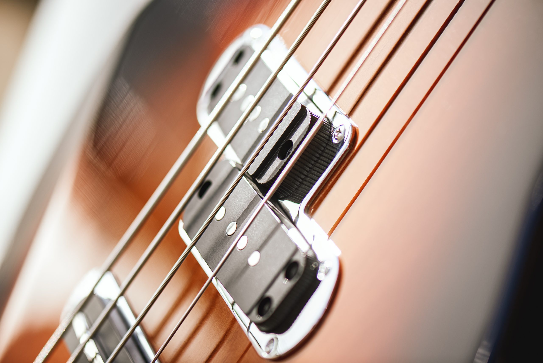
Looking through the camera, the chrome pickup cover at (282, 229) is about 215 millimetres away.
Depth-wise, of point (393, 271) and the chrome hardware at (290, 209), the nearer is point (393, 271).
From the viewpoint of this photo, point (489, 23) is 190 millimetres away.
Between point (250, 178) and point (518, 182), the more distant from the lens is point (250, 178).
